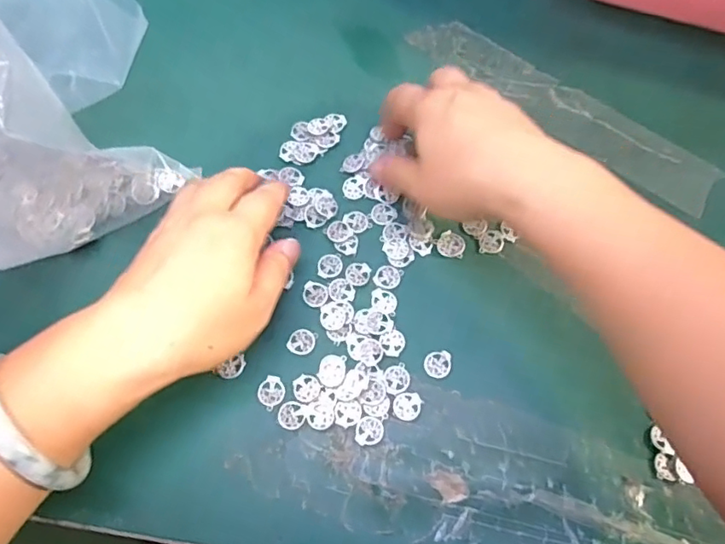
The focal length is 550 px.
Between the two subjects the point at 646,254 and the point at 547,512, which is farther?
the point at 547,512

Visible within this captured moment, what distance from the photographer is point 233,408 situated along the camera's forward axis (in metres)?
0.30

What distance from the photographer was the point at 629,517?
0.943 feet

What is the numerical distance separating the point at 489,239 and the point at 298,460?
0.17 meters

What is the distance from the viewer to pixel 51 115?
28.7 cm

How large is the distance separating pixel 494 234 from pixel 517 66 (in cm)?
13.8

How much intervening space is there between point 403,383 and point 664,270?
14.8 centimetres

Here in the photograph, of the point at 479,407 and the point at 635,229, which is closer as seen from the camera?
the point at 635,229

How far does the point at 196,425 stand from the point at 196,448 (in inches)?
0.48

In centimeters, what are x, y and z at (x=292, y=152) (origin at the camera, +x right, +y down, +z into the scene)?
(-4.6, -7.9, 36.3)

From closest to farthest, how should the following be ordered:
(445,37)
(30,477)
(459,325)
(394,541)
(30,477), (394,541), (459,325), (445,37)

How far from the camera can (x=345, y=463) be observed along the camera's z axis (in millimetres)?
295

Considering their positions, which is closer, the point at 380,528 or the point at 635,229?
the point at 635,229

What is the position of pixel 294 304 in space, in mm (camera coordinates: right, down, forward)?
(-40, 19, 326)

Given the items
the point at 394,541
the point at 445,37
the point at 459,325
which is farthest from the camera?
the point at 445,37

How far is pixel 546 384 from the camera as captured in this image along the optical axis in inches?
12.36

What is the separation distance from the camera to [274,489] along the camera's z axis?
11.37 inches

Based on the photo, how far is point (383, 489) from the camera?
290 millimetres

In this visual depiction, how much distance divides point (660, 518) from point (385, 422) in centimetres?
15.3

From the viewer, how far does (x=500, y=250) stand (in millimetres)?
342

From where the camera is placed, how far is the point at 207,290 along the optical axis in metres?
0.25

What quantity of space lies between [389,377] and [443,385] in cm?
3.1

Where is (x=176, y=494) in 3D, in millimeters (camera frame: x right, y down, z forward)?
(-95, 114, 283)
